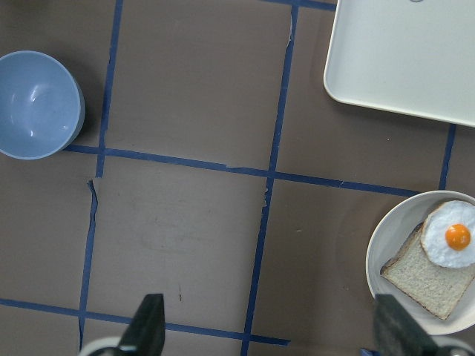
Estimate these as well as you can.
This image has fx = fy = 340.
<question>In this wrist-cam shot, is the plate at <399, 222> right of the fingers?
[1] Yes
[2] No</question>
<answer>[1]</answer>
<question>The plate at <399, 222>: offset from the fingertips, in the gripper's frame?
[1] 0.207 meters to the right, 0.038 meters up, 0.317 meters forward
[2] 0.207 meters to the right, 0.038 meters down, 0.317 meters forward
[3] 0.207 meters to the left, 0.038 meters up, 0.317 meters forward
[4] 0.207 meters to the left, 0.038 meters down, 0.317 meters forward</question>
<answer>[2]</answer>
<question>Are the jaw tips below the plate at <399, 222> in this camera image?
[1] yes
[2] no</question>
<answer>[1]</answer>
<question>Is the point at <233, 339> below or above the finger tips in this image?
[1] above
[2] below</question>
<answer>[2]</answer>
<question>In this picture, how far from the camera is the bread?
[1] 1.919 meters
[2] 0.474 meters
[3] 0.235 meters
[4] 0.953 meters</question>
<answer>[2]</answer>
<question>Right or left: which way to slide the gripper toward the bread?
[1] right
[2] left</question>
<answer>[1]</answer>
